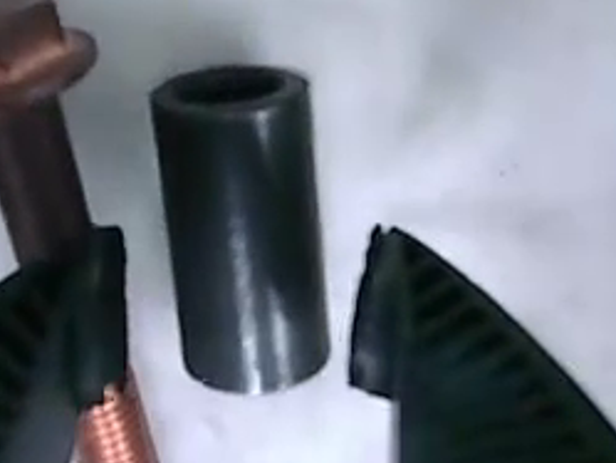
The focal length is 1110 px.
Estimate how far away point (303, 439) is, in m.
0.147
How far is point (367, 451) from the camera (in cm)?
14.9
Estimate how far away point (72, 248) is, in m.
0.121
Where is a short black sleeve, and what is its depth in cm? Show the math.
Position in the image: (238, 216)
Opposite edges: (225, 65), (266, 391)
Apparent size = √((266 - 225)² + (391 - 65)²) = 329 px
Real size ≈ 3.7 cm
Distance from the camera = focal length × real size / apparent size = 1110 × 3.7 / 329 = 12.5 cm
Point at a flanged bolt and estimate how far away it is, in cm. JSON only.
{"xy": [21, 159], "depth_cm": 12.1}
